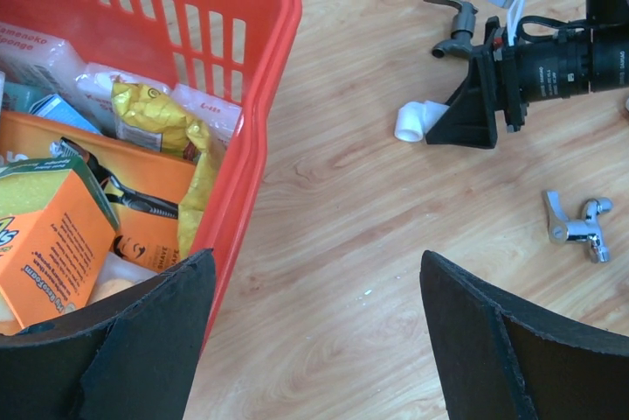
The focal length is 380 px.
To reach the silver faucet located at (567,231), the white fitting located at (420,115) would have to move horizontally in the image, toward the right.
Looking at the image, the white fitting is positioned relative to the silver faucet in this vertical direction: up.
